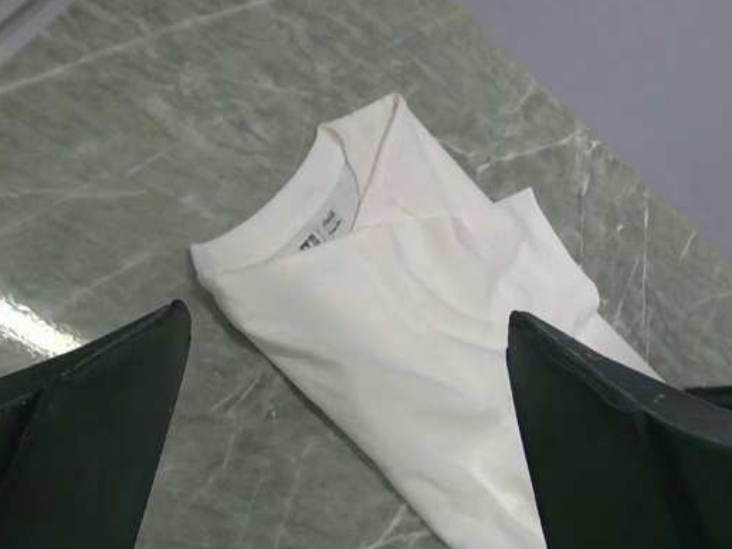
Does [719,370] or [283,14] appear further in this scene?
[719,370]

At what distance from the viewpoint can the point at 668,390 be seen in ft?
0.30

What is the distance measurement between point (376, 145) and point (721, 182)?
0.42 m

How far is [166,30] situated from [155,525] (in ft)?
1.04

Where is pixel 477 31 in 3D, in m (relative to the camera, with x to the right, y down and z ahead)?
(0.113, -0.247, 0.554)

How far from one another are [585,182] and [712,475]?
568 millimetres

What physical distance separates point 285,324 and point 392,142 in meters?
0.18

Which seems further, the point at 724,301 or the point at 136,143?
the point at 724,301

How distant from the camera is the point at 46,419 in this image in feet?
0.28

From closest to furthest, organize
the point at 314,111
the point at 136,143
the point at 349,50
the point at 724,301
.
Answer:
the point at 136,143, the point at 314,111, the point at 349,50, the point at 724,301

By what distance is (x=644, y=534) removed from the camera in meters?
0.08

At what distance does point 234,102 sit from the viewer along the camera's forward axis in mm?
394

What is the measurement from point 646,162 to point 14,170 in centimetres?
60.9

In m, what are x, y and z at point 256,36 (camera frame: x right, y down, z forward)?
(-0.084, -0.182, 0.417)

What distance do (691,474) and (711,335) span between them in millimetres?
666

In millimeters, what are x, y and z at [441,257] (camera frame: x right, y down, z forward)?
(62, -14, 451)

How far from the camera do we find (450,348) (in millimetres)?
434

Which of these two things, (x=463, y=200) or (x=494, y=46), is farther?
(x=494, y=46)

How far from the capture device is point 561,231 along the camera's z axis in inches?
21.23

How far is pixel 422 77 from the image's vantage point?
19.54 inches

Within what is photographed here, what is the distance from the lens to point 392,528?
37.3cm

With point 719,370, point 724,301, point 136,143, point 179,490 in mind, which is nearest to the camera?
point 179,490

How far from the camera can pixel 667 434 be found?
0.07 m
